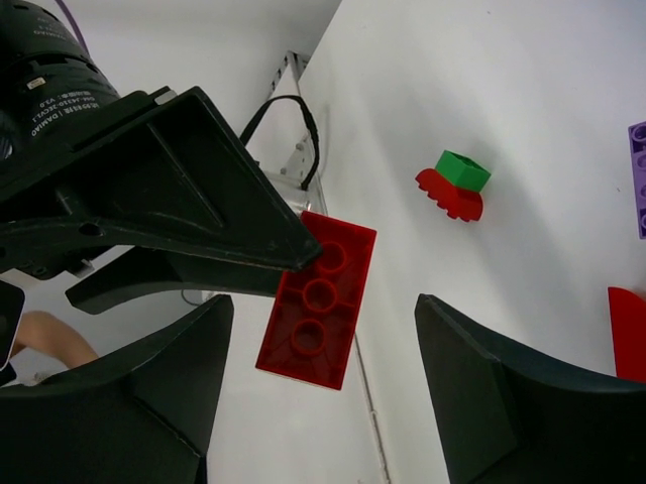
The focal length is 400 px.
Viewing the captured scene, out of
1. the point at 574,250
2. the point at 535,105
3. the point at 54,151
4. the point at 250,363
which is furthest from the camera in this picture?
the point at 250,363

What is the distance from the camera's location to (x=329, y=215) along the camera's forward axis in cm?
55.5

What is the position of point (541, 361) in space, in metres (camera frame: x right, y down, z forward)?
(0.044, 0.024, 0.083)

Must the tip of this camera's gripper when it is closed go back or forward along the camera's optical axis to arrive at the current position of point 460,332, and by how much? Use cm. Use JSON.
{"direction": "back", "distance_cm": 4.6}

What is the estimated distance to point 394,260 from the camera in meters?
0.426

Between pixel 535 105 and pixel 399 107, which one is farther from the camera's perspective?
pixel 399 107

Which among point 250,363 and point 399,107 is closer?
point 399,107

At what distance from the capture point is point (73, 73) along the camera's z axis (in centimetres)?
18.4

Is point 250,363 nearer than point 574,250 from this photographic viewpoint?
No

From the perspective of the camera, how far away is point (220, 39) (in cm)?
73.5

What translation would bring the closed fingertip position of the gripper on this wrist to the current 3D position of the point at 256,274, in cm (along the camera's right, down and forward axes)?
(-3.3, -0.8, 4.5)

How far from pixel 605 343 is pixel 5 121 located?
344 mm

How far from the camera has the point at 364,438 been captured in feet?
1.391

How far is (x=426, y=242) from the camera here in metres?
0.389

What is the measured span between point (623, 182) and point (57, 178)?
0.992 feet

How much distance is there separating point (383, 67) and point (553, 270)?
33.4 cm

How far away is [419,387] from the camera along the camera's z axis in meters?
0.372

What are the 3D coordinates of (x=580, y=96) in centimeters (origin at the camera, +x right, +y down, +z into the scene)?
(17.7, -10.6, 27.7)

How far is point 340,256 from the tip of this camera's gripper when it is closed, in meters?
0.020

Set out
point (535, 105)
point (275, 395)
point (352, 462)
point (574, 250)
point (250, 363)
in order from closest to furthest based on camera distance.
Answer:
point (574, 250), point (535, 105), point (352, 462), point (275, 395), point (250, 363)

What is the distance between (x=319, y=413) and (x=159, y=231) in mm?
425

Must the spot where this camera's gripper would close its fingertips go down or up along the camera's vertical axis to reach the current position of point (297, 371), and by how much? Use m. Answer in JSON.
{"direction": "down", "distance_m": 0.023}

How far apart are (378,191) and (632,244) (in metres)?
0.270

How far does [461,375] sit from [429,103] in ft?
1.203

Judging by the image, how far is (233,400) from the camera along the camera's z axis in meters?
0.783

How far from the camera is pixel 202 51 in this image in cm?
74.7

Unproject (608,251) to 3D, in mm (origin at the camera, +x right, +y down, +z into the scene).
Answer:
(177, 3, 250)
